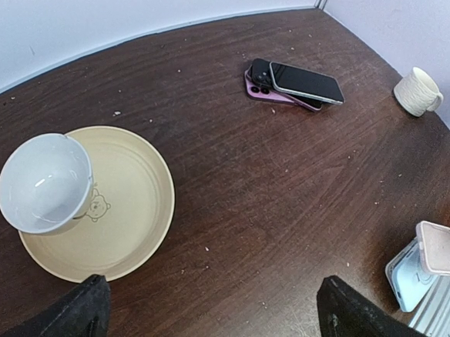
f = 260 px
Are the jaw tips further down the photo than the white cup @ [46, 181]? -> Yes.
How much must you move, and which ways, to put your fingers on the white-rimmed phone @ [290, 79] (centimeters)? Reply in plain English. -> Should be 13.0 centimeters right, 4.0 centimeters up and 37.8 centimeters forward.
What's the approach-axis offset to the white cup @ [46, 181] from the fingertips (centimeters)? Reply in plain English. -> Still 17.1 centimeters.
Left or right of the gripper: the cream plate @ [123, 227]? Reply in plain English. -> It's left for the cream plate.
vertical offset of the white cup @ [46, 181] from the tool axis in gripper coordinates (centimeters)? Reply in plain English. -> In the end effector's frame, the vertical correction needed to align with the white cup @ [46, 181] is 4.9 centimeters down.
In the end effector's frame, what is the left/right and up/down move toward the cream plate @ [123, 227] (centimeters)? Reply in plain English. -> The sideways and vertical offset from the gripper's axis to the cream plate @ [123, 227] is 10.5 centimeters left and 10.2 centimeters down.
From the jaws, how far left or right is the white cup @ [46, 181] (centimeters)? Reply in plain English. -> 20.3 centimeters left, more or less.
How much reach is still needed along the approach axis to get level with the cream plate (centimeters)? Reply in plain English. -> 16.2 centimeters more.
